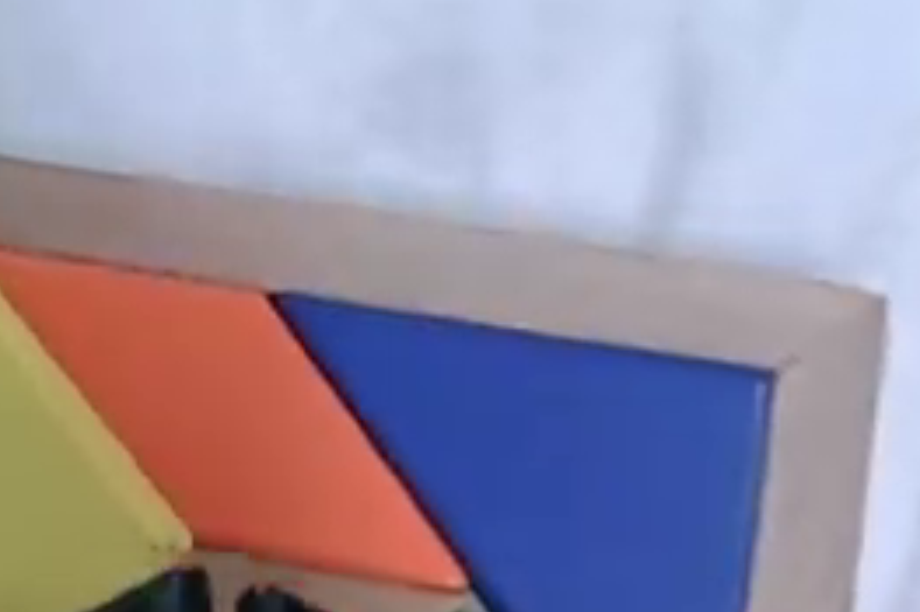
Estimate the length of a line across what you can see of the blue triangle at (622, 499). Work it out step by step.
Physical span: about 3.4 cm
Opposite edges: (484, 597), (770, 395)
Apparent span = sqrt((770 - 484)^2 + (597 - 395)^2) = 350 px
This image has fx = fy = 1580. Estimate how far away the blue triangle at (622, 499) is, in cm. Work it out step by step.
Distance from the camera = focal length * physical span / apparent span = 1580 * 3.4 / 350 = 15.3 cm
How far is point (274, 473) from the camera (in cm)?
15.6
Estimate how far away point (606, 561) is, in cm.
15.4
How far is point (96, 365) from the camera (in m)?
0.159
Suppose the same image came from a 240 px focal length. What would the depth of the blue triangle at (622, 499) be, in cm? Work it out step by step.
Distance from the camera = focal length * physical span / apparent span = 240 * 3.4 / 350 = 2.3 cm
